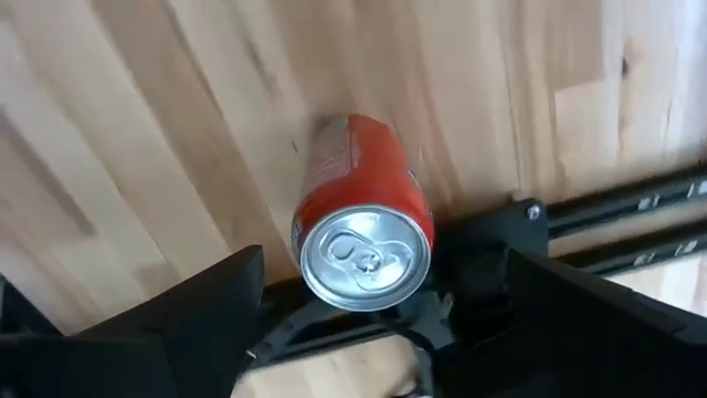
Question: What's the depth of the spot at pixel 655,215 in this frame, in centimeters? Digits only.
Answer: 28

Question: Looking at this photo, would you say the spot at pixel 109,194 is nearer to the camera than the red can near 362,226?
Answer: no

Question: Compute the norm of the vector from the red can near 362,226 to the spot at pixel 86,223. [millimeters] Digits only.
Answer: 249

